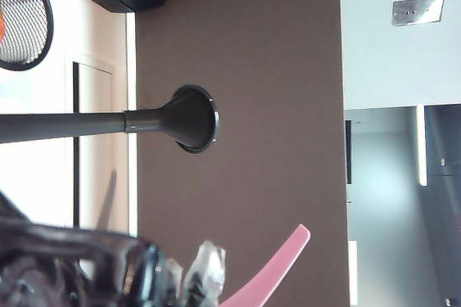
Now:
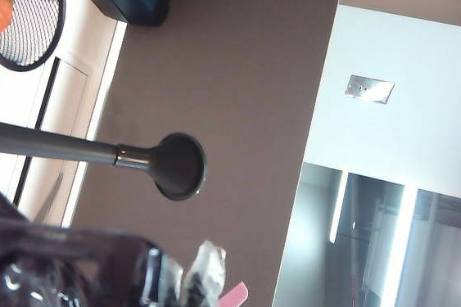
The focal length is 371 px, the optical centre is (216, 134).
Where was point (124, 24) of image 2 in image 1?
[132, 15]
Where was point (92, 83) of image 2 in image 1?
[118, 80]
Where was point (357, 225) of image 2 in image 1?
[447, 161]
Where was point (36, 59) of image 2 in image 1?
[36, 57]
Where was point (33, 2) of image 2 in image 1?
[21, 7]
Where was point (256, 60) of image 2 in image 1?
[266, 6]
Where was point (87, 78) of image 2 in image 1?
[112, 76]
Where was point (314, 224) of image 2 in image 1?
[399, 171]
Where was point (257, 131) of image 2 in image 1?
[286, 78]
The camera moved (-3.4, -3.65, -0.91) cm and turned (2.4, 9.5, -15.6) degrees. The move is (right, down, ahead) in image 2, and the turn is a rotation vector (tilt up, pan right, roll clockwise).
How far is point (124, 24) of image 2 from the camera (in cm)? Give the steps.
Same point in image 1: (132, 15)
Lens distortion: small
With the camera's turn undone = (132, 15) rotated by (-2.4, -9.5, 15.6) degrees = (102, 0)
Parallax in y = 0 − 24 = -24 px
Pixels from centre = 0 − 134 = -134 px
Depth = (focal length × move down − pixels from centre × move ahead) / parallax = (371 × (-3.65) − (-134) × (-0.91)) / (-24) = (-1354.15 − 121.94) / (-24) = -1476.09 / (-24) = 61.5 cm
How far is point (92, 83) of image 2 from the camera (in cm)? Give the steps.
Same point in image 1: (118, 80)
Lens distortion: small
With the camera's turn undone = (118, 80) rotated by (-2.4, -9.5, 15.6) degrees = (68, 59)
Parallax in x = 68 − 92 = -24 px
Pixels from centre = 68 − 216 = -148 px
Depth = (focal length × move right − pixels from centre × move ahead) / parallax = (371 × (-3.4) − (-148) × (-0.91)) / (-24) = (-1261.4 − 134.68) / (-24) = -1396.08 / (-24) = 58.2 cm
